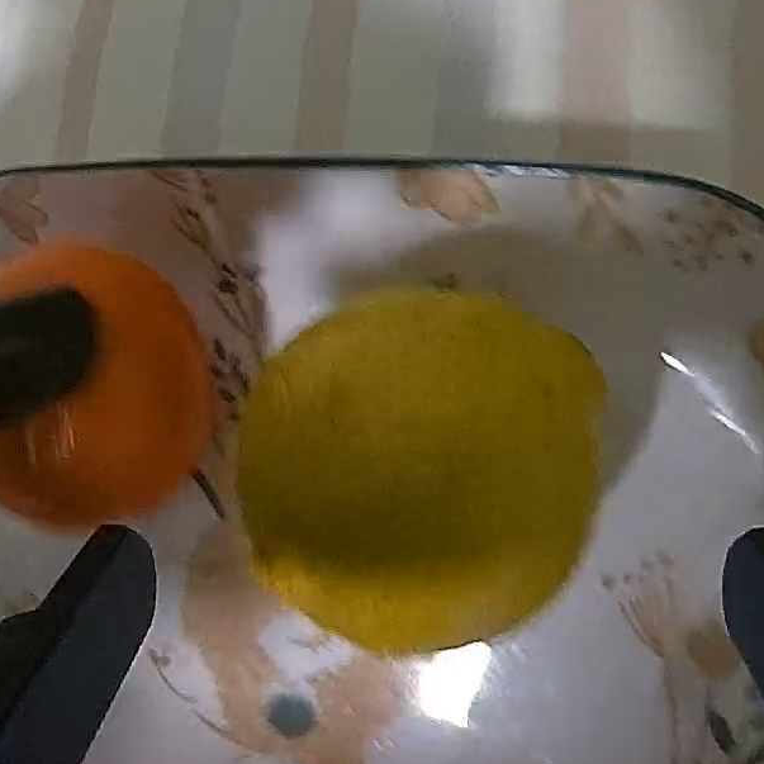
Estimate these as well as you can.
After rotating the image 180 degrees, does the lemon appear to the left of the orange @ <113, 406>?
yes
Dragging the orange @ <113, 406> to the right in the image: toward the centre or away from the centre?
toward the centre
